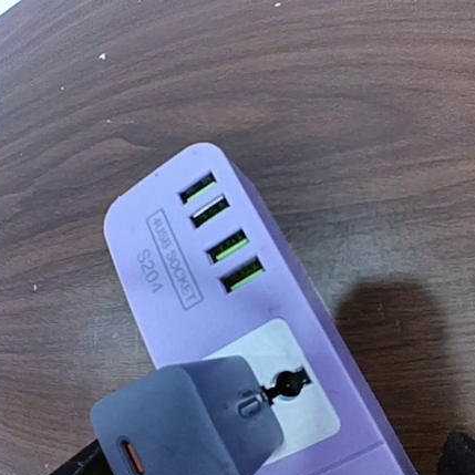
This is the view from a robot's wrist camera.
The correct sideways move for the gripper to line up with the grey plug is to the left.
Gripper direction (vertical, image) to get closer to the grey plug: up.
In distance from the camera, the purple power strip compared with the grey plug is farther.
